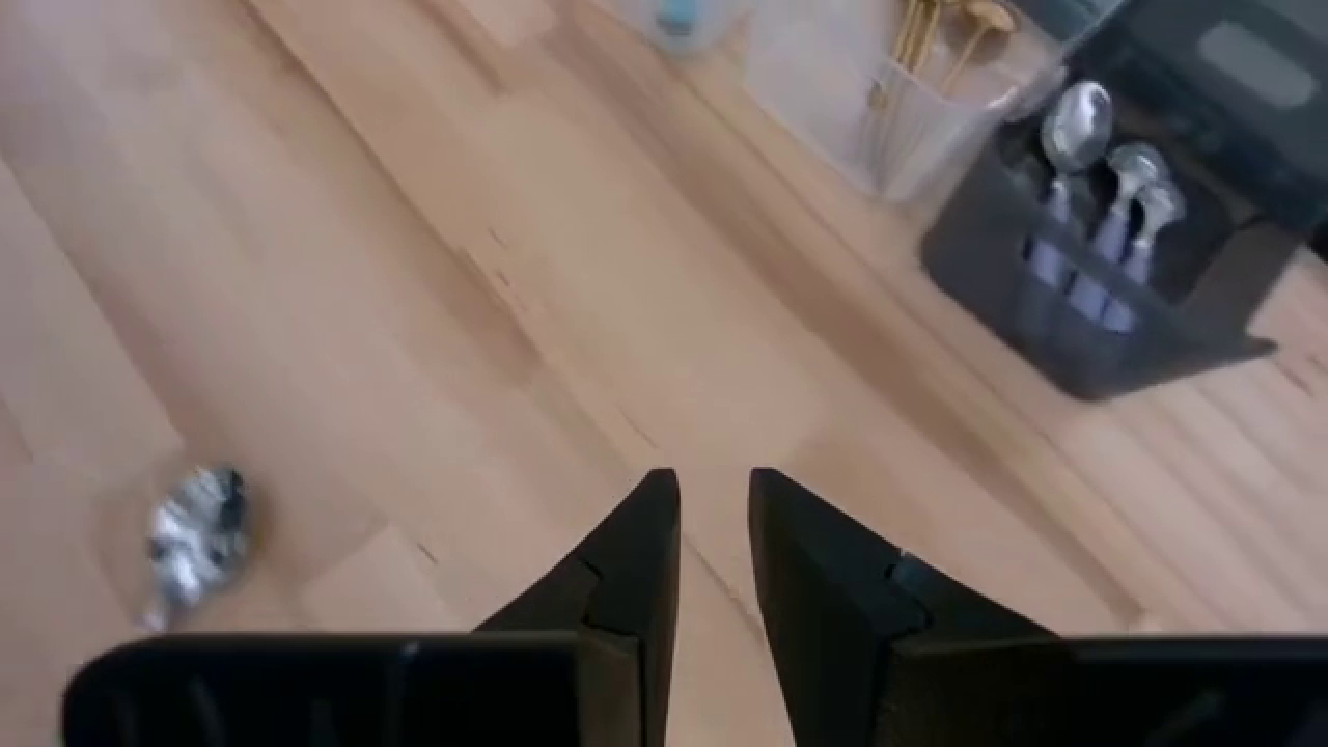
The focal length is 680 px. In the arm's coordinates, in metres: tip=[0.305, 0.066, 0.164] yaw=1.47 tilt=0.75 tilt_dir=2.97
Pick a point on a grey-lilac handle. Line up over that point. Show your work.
Grey-lilac handle: pixel (1113, 231)
Going straight down, the gripper lands at: (654, 590)
Error right in the picture ≈ 0.244 m
Error up in the picture ≈ 0.185 m
Picture right, in the arm's axes = (cos(yaw), sin(yaw)) = (cos(1.47), sin(1.47)) = (0.101, 0.995)
Picture up, in the arm's axes = (-sin(yaw), cos(yaw)) = (-0.995, 0.101)
Move = error right × picture right + error up × picture up = 0.244 × (0.101, 0.995) + 0.185 × (-0.995, 0.101) = (-0.159, 0.261) m
Goal = tip + move = (0.305, 0.066) + (-0.159, 0.261) = (0.146, 0.327) m
Length of the move = √((-0.159)² + 0.261²) = 0.306 m
Lined up to begin with (within 0.02 m)? 0.306 ≥ 0.02, so no
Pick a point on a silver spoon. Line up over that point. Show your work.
Silver spoon: pixel (1075, 125)
Going straight down, the gripper lands at: (654, 590)
Error right in the picture ≈ 0.229 m
Error up in the picture ≈ 0.245 m
Picture right, in the arm's axes = (cos(yaw), sin(yaw)) = (cos(1.47), sin(1.47)) = (0.101, 0.995)
Picture up, in the arm's axes = (-sin(yaw), cos(yaw)) = (-0.995, 0.101)
Move = error right × picture right + error up × picture up = 0.229 × (0.101, 0.995) + 0.245 × (-0.995, 0.101) = (-0.221, 0.253) m
Goal = tip + move = (0.305, 0.066) + (-0.221, 0.253) = (0.084, 0.319) m
Length of the move = √((-0.221)² + 0.253²) = 0.336 m
Lined up to begin with (within 0.02 m)? 0.336 ≥ 0.02, so no
